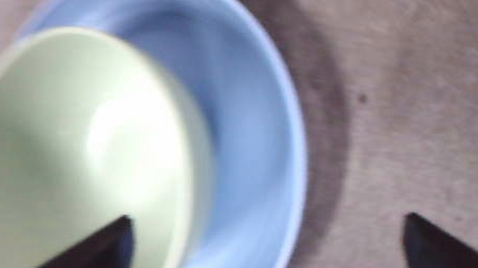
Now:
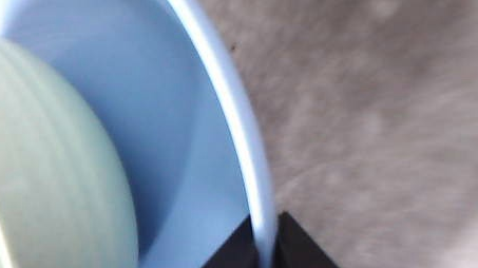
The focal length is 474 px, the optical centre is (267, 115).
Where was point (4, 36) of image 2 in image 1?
out of view
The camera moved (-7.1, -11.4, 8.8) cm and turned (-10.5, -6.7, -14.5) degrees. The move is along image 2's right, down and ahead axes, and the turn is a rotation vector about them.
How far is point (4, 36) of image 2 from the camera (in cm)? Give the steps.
Same point in image 1: out of view, so can't triangulate
Estimated depth ≈ 19.2 cm
